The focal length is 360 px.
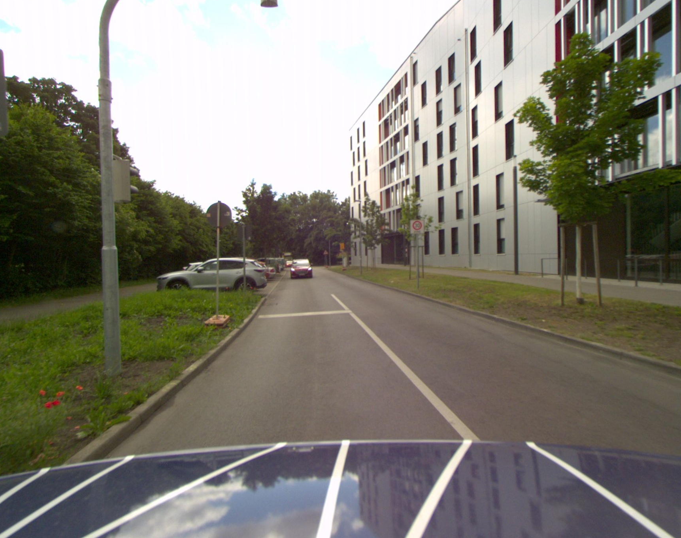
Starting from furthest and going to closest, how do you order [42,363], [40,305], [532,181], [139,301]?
[40,305]
[139,301]
[532,181]
[42,363]

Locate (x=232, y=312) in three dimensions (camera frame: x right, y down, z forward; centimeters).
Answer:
(-316, 127, 1065)

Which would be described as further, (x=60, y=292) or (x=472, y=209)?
(x=472, y=209)

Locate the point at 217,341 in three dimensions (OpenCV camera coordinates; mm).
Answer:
(-2494, 1470, 7454)

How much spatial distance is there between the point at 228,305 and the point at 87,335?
15.7ft

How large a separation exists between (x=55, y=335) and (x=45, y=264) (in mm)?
13355

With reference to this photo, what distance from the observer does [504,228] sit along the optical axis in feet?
72.6

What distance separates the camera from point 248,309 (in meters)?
11.1

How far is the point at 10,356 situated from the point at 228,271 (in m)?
9.61

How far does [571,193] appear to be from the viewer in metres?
7.52

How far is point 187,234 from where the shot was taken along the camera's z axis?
3328 cm

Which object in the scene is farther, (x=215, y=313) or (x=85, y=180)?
(x=85, y=180)

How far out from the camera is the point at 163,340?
748 cm

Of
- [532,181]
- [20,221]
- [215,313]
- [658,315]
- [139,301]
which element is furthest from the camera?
[20,221]

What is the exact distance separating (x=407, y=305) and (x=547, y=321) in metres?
4.85

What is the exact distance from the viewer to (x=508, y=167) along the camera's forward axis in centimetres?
2113

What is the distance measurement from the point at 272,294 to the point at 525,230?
14.0m

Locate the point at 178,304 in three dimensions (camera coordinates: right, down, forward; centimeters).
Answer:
(-504, 110, 1134)

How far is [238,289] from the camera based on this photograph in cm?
1542

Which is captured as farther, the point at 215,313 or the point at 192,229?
the point at 192,229

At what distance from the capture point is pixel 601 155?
25.2 feet

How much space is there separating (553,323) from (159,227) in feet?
82.7

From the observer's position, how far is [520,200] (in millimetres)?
19883
